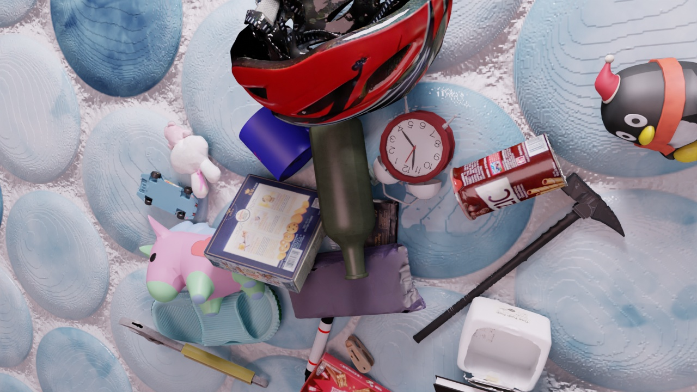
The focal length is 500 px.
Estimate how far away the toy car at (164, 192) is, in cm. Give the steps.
Edges: (140, 183), (197, 208)
Physical size ≈ 10.4 cm
Apparent size = √((197 − 140)² + (208 − 183)²) = 62 px
Depth = focal length × physical size / apparent size = 500 × 10.4 / 62 = 83.9 cm
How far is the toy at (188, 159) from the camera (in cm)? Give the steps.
Edges: (168, 123), (216, 182)
Physical size ≈ 12.2 cm
Apparent size = √((216 − 168)² + (182 − 123)²) = 76 px
Depth = focal length × physical size / apparent size = 500 × 12.2 / 76 = 80.3 cm
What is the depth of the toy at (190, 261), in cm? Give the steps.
Edges: (139, 249), (265, 285)
Physical size ≈ 20.6 cm
Apparent size = √((265 − 139)² + (285 − 249)²) = 131 px
Depth = focal length × physical size / apparent size = 500 × 20.6 / 131 = 78.6 cm
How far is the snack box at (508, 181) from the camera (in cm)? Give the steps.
Edges: (456, 198), (557, 159)
Physical size ≈ 13.3 cm
Apparent size = √((557 − 456)² + (198 − 159)²) = 108 px
Depth = focal length × physical size / apparent size = 500 × 13.3 / 108 = 61.6 cm
